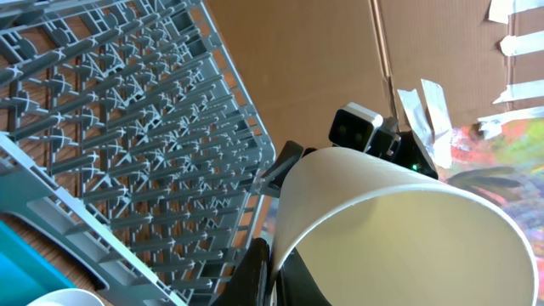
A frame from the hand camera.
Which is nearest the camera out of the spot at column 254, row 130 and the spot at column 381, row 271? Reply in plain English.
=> The spot at column 381, row 271.
